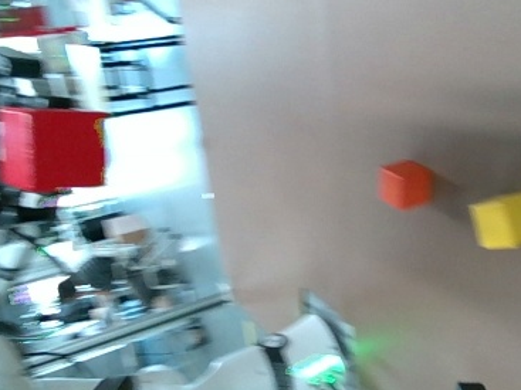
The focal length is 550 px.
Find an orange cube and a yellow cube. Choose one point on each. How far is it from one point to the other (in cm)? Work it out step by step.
Orange cube: pixel (405, 185), depth ≈ 73.2 cm
Yellow cube: pixel (508, 221), depth ≈ 58.2 cm
Offset in the image plane ≈ 10.0 cm
Depth offset = 73.2 − 58.2 = 15.0 cm
Straight-line distance = √(offset in the image plane² + depth offset²) = √(10.0² + 15.0²) = 18.0 cm
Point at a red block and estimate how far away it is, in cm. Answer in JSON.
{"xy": [48, 148], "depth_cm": 36.3}
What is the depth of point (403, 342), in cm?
90.7
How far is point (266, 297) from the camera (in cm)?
144.6
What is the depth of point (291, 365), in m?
1.08
